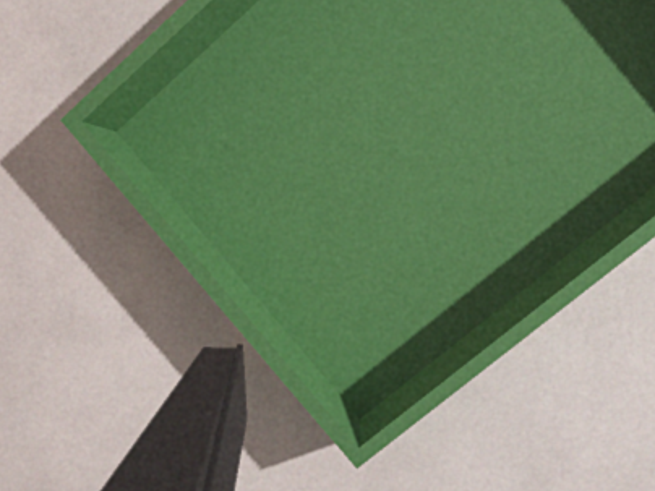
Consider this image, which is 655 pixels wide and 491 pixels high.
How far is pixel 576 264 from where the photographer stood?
0.980 feet

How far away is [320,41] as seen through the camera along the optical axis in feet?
1.065

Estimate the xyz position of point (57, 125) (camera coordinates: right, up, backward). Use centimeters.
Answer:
(-14.7, 6.5, -34.0)

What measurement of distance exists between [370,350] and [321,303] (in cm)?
3.6

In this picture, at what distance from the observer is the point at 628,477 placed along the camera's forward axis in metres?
0.331

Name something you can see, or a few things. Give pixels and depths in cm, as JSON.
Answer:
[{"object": "tray", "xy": [445, 119], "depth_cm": 32.3}]

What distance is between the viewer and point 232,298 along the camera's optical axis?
0.969ft

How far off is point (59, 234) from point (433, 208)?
20.5 centimetres

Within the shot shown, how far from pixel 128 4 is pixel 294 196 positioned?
0.442 feet

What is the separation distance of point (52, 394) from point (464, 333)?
23.3 centimetres

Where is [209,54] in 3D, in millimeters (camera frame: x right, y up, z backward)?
(-62, 100, -329)

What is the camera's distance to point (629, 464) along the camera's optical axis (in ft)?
1.085

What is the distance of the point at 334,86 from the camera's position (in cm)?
32.6

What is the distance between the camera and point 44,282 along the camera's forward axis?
0.346 m

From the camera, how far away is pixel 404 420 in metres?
0.293
